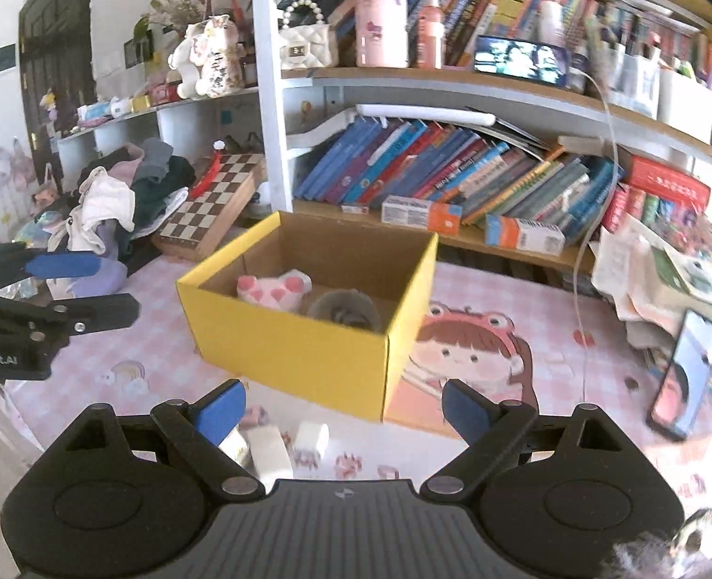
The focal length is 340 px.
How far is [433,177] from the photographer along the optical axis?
0.622 meters

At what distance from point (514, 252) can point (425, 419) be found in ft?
1.194

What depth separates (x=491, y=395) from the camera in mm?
358

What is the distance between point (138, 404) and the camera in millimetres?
338

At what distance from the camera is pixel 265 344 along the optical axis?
0.329 m

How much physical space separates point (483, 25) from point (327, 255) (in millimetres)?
479

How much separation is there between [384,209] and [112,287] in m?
0.518

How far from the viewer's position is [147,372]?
0.383 meters

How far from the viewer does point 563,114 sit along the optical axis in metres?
0.553

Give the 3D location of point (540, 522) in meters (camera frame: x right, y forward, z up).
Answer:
(0.030, 0.040, -0.036)

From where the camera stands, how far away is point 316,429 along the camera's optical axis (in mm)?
302

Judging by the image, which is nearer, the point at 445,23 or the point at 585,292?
the point at 445,23

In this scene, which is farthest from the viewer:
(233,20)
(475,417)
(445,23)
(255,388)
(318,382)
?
(233,20)

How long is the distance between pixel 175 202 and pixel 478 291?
2.022ft

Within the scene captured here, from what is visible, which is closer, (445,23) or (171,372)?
(171,372)

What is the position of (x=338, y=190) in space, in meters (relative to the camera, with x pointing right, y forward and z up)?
(-0.036, 0.710, 0.205)

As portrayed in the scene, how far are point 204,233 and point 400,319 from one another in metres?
0.444

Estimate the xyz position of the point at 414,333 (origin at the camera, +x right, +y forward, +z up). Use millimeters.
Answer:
(68, 405, -51)

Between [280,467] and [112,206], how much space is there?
1.959 ft

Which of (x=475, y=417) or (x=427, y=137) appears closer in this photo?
(x=475, y=417)

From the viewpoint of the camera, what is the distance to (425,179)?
0.631m

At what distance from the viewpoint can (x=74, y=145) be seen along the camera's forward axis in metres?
1.018

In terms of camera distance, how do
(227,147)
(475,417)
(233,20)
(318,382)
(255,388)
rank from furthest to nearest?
1. (227,147)
2. (233,20)
3. (255,388)
4. (318,382)
5. (475,417)
